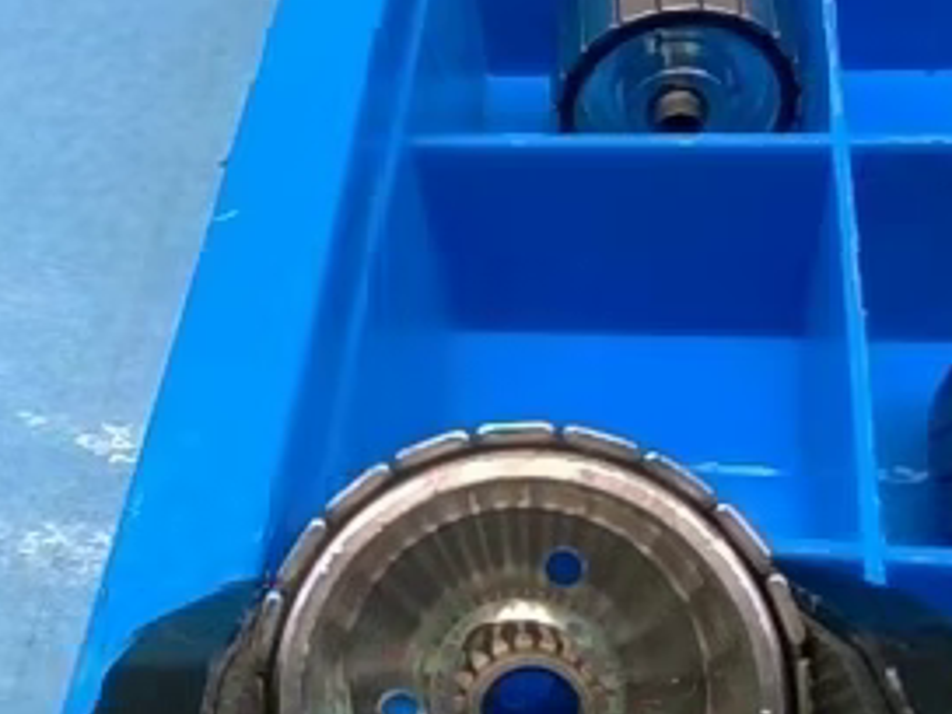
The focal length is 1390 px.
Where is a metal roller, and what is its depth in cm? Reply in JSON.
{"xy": [530, 708], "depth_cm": 9.8}
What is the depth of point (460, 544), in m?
0.099
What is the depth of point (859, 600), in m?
0.093
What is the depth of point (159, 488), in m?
0.120
